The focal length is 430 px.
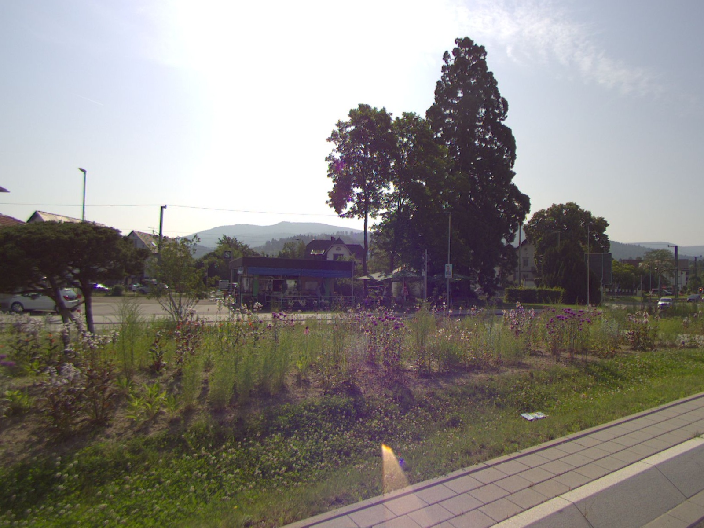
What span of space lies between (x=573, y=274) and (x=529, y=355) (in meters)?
50.4

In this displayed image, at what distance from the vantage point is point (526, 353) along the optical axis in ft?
26.8

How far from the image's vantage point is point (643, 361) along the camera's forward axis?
727cm

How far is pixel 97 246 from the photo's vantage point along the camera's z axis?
6.85 m

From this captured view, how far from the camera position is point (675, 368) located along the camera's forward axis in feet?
22.8

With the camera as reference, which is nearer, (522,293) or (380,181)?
(380,181)

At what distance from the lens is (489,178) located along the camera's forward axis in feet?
149

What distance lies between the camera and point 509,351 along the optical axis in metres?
6.85

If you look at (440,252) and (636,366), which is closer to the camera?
(636,366)

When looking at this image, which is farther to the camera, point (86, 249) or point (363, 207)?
point (363, 207)

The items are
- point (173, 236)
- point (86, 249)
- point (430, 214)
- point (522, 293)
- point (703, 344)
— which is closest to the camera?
point (86, 249)

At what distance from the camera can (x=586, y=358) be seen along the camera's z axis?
7.17 m

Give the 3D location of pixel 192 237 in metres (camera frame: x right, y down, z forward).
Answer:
(-4.82, -0.78, 13.20)

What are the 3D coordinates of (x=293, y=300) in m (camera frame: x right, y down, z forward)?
(-4.64, 2.81, 34.67)

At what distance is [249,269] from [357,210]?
38.5ft

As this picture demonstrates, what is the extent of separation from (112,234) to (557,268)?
55074mm

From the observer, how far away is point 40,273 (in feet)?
20.5

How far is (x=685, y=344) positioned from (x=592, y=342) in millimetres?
3100

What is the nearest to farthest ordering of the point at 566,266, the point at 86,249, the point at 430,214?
the point at 86,249 → the point at 430,214 → the point at 566,266

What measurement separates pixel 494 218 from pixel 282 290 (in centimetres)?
2480

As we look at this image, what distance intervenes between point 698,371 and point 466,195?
44.9 m

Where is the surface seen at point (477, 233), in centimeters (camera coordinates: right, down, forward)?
(1289, -296, 4413)

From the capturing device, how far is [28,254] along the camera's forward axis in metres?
6.27
